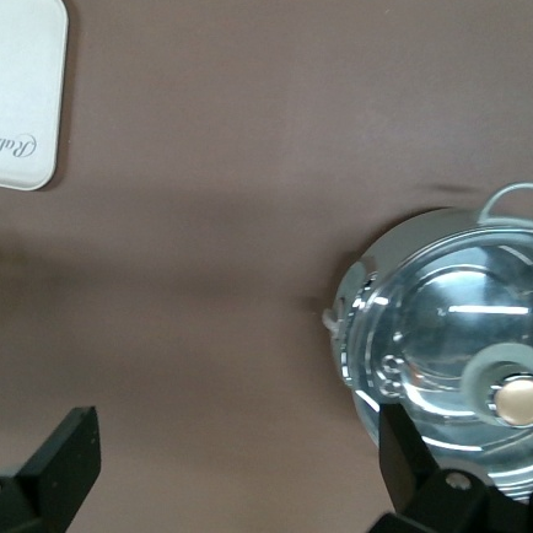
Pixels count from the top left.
the pot lid located at (501, 367) forward offset from fingertips along the tool axis: 179 mm
the pot lid located at (501, 367) sideways correction: right: 184 mm
